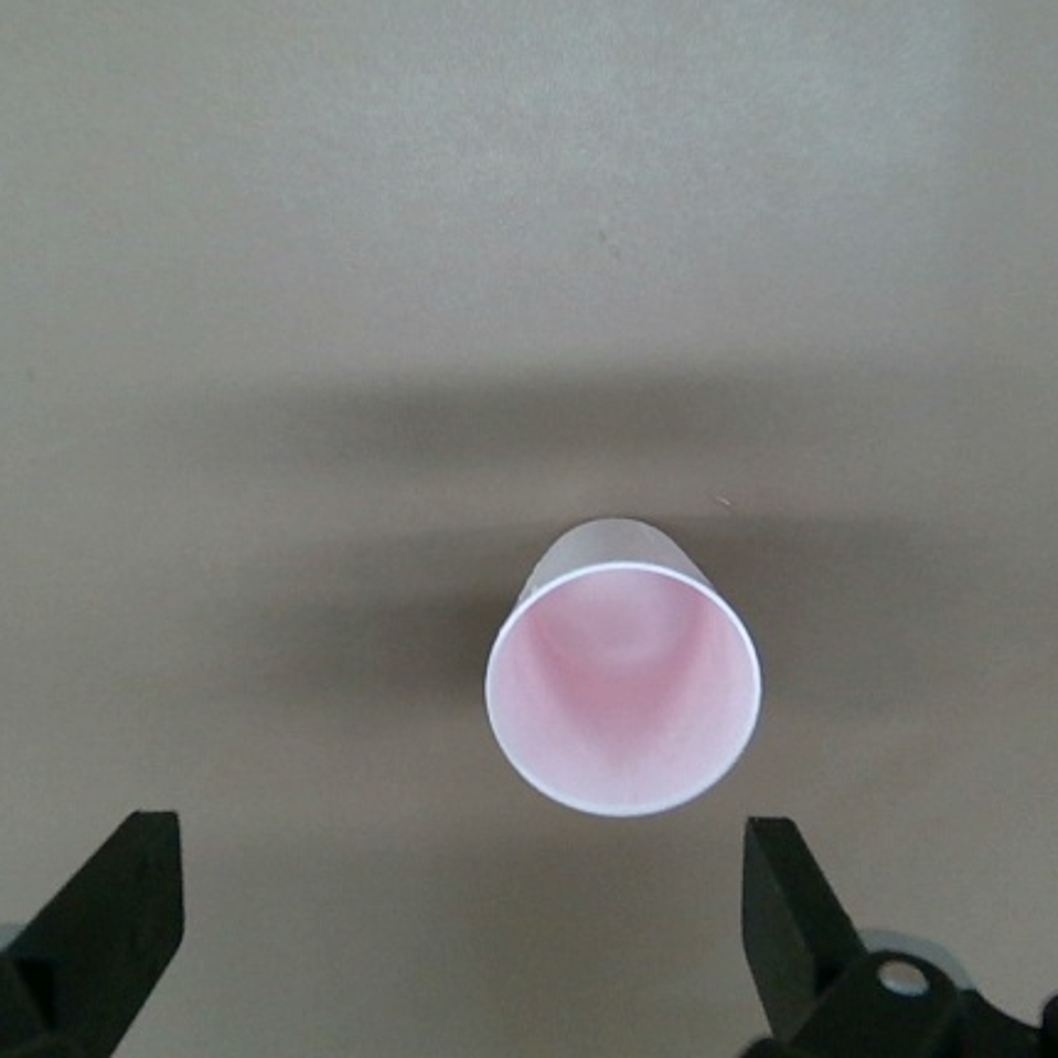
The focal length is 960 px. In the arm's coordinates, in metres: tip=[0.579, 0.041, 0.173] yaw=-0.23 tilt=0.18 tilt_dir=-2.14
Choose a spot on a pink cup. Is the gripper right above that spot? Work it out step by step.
Pink cup: pixel (621, 670)
Going straight down, the gripper lands at: (527, 524)
Gap right in the picture ≈ 0.033 m
Gap up in the picture ≈ -0.051 m
Picture right, in the arm's axes = (cos(yaw), sin(yaw)) = (cos(-0.23), sin(-0.23)) = (0.974, -0.228)
Picture up, in the arm's axes = (-sin(yaw), cos(yaw)) = (0.228, 0.974)
Move = gap right × picture right + gap up × picture up = 0.033 × (0.974, -0.228) + (-0.051) × (0.228, 0.974) = (0.021, -0.057) m
Goal = tip + move = (0.579, 0.041) + (0.021, -0.057) = (0.600, -0.016) m
Distance to move = √(0.021² + (-0.057)²) = 0.061 m
Lined up (within 0.02 m)? 0.061 ≥ 0.02, so no
